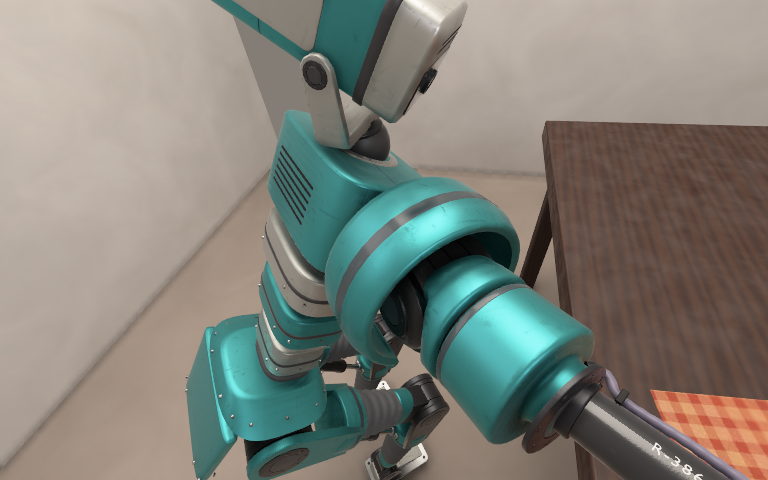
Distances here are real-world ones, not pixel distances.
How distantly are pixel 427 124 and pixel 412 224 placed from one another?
6.290ft

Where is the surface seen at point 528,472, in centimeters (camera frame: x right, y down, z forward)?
(45.1, 72.5, 101.1)

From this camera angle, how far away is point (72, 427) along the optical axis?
4.095ft

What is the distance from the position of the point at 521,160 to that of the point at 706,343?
5.474 feet

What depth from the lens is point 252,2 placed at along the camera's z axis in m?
0.281

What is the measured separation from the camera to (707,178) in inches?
30.81

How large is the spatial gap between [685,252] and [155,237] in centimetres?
200.7

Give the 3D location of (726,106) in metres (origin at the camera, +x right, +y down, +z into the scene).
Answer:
(1.628, -0.635, 1.540)

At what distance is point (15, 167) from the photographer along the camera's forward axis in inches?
43.64

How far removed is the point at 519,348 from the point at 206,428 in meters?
0.523

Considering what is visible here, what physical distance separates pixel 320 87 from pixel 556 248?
63.7cm

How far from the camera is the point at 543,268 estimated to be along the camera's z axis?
1.550 m

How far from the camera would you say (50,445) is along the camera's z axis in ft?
3.969

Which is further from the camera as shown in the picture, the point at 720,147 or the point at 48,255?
the point at 48,255

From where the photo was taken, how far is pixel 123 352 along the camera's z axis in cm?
145.8

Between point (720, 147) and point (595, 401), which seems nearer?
point (595, 401)

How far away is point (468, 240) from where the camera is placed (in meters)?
0.291

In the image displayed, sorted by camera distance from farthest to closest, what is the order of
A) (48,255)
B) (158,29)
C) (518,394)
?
(158,29)
(48,255)
(518,394)

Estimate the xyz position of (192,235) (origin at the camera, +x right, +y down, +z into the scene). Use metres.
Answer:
(-1.091, -0.026, 1.845)

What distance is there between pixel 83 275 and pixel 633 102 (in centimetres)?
265.6

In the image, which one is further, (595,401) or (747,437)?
(747,437)

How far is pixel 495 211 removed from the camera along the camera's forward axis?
0.268 meters

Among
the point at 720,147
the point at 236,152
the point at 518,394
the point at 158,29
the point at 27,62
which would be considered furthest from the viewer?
the point at 236,152
